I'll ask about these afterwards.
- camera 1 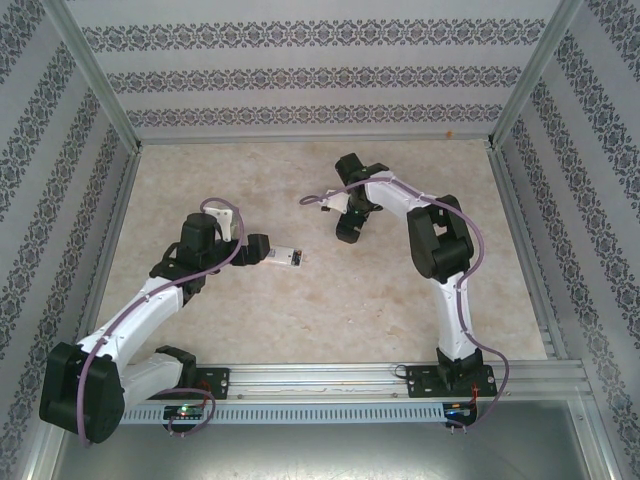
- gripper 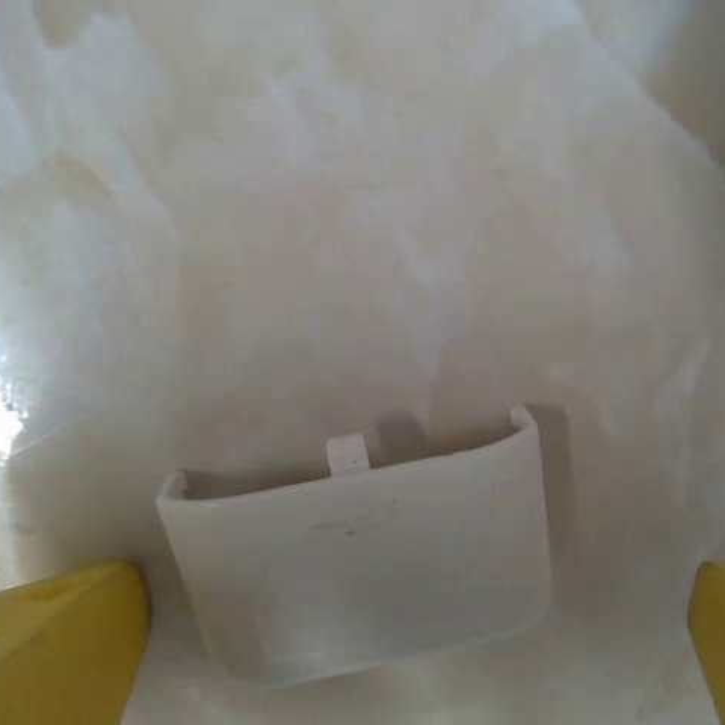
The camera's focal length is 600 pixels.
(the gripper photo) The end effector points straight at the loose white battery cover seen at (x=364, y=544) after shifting 0.3 in left and 0.6 in up.
